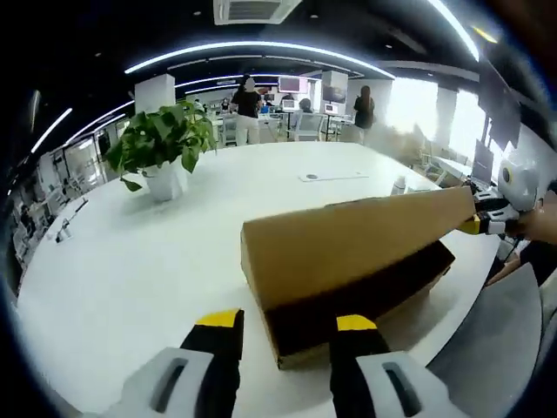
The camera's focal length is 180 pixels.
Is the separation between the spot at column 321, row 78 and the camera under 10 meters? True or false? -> true
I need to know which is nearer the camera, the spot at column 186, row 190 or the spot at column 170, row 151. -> The spot at column 170, row 151 is closer to the camera.
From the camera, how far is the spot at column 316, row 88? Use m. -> 4.5 meters, roughly.
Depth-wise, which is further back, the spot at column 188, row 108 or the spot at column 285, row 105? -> The spot at column 285, row 105 is more distant.
